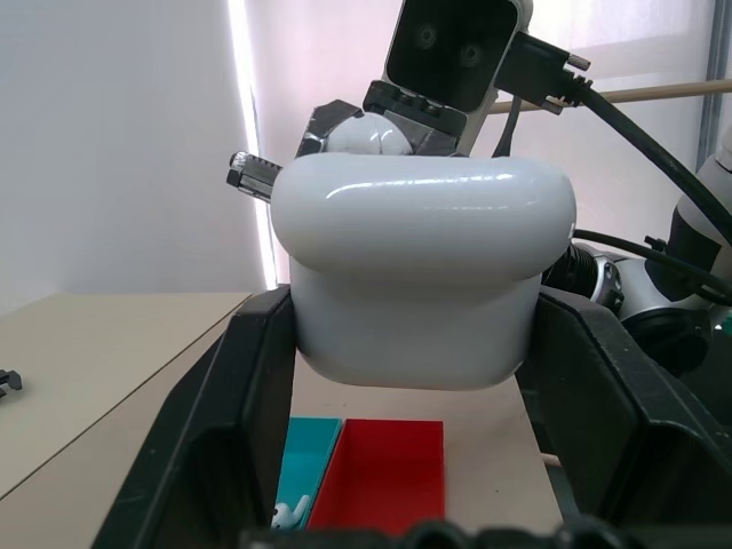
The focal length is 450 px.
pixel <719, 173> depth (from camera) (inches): 9.5
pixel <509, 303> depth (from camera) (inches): 3.3
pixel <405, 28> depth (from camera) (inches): 6.2
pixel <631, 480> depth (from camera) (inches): 2.5
